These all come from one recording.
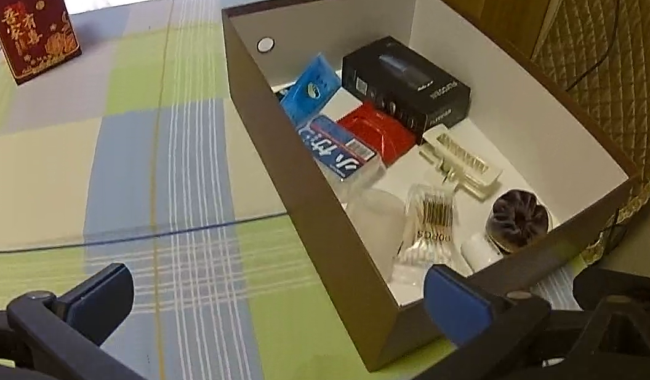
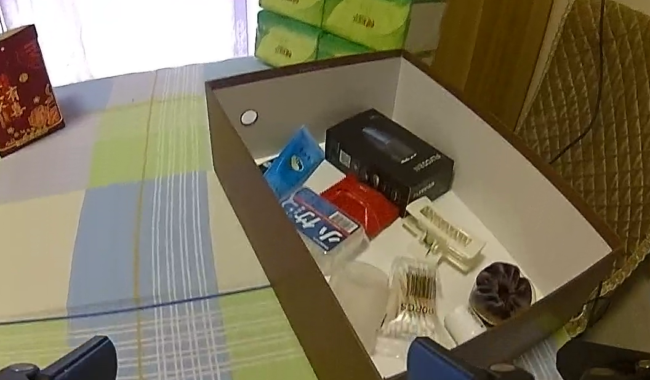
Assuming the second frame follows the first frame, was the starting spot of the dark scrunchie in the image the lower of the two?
no

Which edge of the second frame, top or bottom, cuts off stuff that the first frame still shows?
bottom

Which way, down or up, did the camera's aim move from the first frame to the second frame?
up

